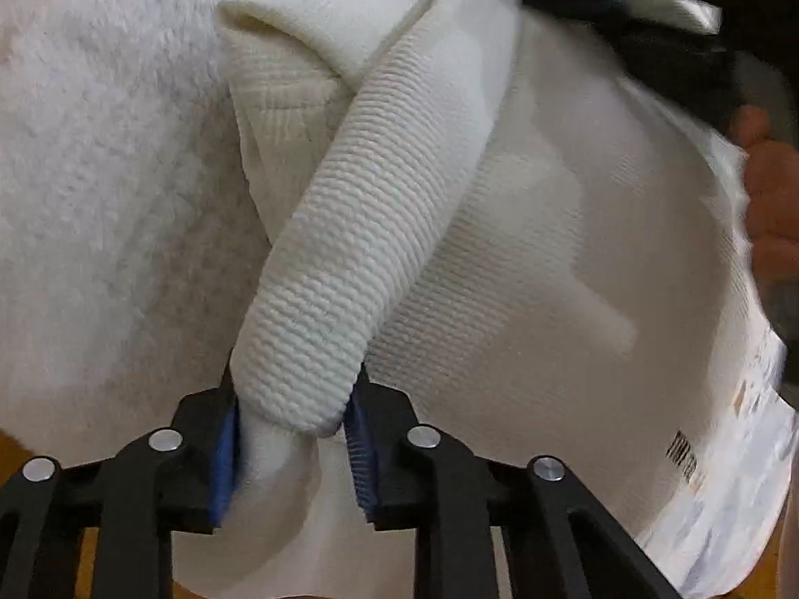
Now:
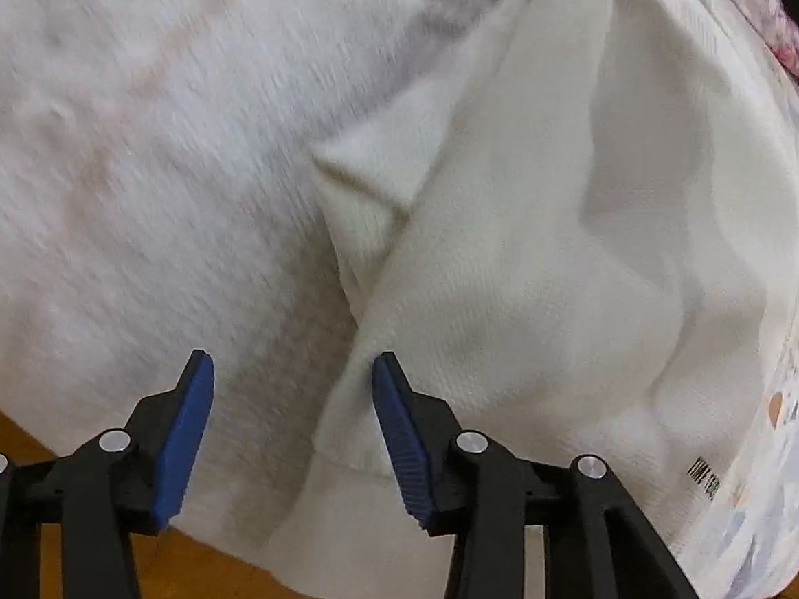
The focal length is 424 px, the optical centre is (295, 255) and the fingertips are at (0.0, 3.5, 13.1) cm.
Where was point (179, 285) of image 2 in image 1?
[63, 162]
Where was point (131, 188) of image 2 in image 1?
[31, 63]
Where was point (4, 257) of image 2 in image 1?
out of view
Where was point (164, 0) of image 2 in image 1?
out of view
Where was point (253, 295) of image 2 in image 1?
[141, 173]
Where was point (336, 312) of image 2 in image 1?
[240, 201]
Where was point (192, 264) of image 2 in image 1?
[79, 139]
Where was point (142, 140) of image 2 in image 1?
[52, 17]
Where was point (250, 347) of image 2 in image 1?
[134, 236]
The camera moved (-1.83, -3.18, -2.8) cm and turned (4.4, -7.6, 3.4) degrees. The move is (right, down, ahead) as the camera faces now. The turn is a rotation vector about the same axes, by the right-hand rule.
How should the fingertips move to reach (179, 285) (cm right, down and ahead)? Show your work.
Match in image 1: (63, 162)
Lens distortion: too large to triangulate
Estimated depth ≈ 18.1 cm
Right of the camera = (x − centre x) × depth / focal length = (179 − 295) × 18.1 / 424 = -5.0 cm
Down from the camera = (y − centre y) × depth / focal length = (285 − 255) × 18.1 / 424 = 1.3 cm
From the fingertips = (right, down, depth) − fingertips = (-5.0, 1.3, 18.1) − (0.0, 3.5, 13.1) = (-5.0, -2.2, 5.0) cm
If I closed now, would that point be between the fingertips? no
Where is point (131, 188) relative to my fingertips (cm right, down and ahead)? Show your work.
Match in image 1: (31, 63)
Lens distortion: too large to triangulate
Estimated depth ≈ 18.6 cm
Right of the camera ≈ -7.7 cm
Down from the camera ≈ -3.1 cm
From the fingertips = (right, down, depth) − fingertips = (-7.7, -3.1, 18.6) − (0.0, 3.5, 13.1) = (-7.7, -6.6, 5.5) cm
If I closed now, would that point be between the fingertips? no
